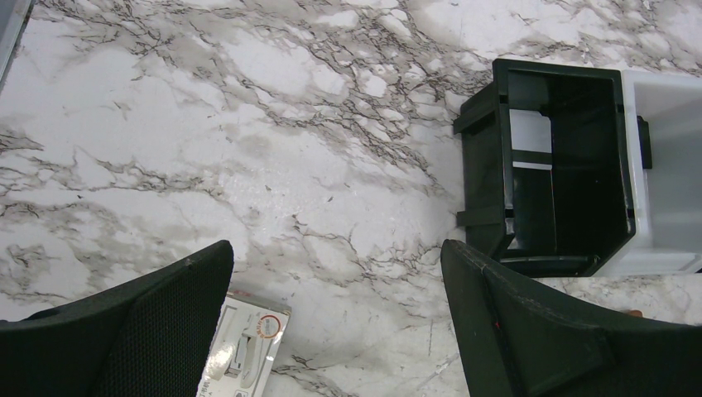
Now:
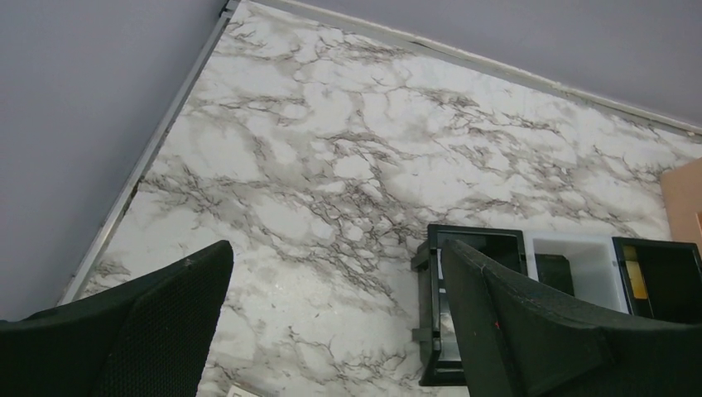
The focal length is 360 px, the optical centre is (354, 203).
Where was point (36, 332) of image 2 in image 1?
on the gripper
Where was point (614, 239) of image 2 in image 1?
out of view
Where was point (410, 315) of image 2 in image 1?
[452, 195]
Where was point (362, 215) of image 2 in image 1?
[384, 61]
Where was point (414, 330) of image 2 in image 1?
[459, 213]
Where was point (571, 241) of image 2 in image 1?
[679, 87]
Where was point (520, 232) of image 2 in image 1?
[617, 73]
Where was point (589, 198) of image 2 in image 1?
[675, 43]
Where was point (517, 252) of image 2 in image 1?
[612, 102]
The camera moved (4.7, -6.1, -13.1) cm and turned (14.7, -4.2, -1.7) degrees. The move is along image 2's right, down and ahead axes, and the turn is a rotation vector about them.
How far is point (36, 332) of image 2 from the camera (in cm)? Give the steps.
Same point in image 1: it moves with the camera, so can't triangulate
Depth ≈ 5.7 cm
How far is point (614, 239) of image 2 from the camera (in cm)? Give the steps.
Same point in image 1: out of view, so can't triangulate
Depth ≈ 44.8 cm
